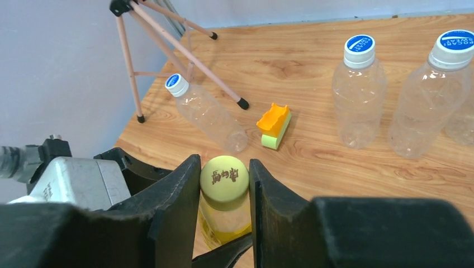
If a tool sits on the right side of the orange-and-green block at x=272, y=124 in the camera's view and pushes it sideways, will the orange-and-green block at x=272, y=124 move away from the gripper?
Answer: no
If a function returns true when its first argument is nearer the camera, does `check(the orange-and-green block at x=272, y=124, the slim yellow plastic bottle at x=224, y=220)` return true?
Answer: no
